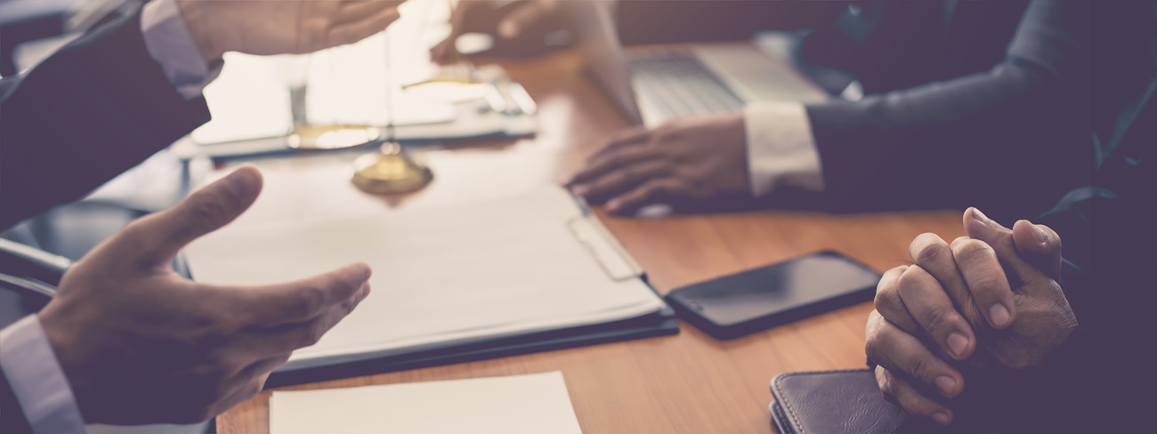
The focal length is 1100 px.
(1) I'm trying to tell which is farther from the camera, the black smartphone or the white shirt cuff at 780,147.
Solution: The white shirt cuff
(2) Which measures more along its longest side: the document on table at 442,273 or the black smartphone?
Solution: The document on table
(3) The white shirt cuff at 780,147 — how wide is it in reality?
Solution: 5.3 cm
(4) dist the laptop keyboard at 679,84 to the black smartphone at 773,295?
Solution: 45.3 cm
